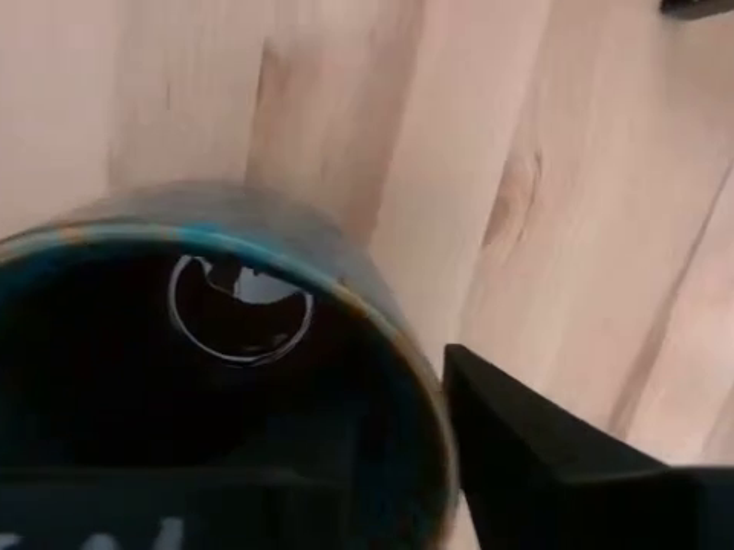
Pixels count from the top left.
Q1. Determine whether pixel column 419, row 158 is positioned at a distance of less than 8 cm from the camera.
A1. No.

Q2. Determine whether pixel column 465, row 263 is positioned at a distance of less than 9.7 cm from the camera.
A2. No.

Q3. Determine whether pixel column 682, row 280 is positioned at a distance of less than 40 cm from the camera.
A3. Yes.

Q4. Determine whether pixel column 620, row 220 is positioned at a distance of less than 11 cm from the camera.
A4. No.

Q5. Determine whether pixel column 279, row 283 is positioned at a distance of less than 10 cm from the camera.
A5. No.

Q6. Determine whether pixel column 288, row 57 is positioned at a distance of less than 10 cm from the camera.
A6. No.

